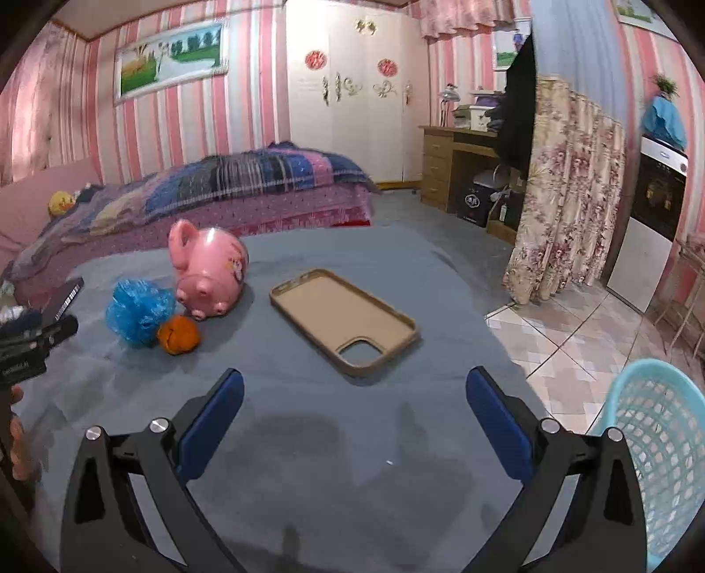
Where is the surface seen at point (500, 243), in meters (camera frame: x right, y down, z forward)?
(0.991, -0.308, 1.627)

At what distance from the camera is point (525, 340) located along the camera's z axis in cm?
87.5

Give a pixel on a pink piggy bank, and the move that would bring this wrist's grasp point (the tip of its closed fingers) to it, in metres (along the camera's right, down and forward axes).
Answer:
(209, 273), offset (-0.133, -0.050, 0.095)

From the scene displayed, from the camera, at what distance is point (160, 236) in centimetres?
90.4

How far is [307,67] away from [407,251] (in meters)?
2.488

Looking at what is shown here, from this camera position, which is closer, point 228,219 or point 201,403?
point 201,403

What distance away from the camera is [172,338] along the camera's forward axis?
0.654ft

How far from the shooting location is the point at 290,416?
0.163 m

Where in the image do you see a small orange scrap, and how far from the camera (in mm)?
(179,336), 201 mm

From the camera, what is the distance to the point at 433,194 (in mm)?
2220

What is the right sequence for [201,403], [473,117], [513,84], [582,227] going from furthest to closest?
[473,117], [513,84], [582,227], [201,403]

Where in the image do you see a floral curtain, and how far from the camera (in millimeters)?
(569, 194), 746 millimeters

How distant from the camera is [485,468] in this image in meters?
0.124

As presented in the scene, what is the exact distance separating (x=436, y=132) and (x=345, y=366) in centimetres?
230.4

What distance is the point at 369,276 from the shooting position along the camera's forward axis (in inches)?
11.89

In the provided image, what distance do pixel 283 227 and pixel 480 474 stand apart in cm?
114.1

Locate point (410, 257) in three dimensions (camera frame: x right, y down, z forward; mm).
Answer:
(72, -40, 337)

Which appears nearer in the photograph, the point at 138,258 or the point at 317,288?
the point at 317,288

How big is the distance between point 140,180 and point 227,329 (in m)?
2.514

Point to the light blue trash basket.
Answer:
(661, 450)

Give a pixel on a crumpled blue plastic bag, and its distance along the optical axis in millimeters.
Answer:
(139,311), 184 millimeters

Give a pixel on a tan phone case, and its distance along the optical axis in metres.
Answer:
[344, 322], 0.239 metres

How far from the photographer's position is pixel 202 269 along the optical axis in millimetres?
221
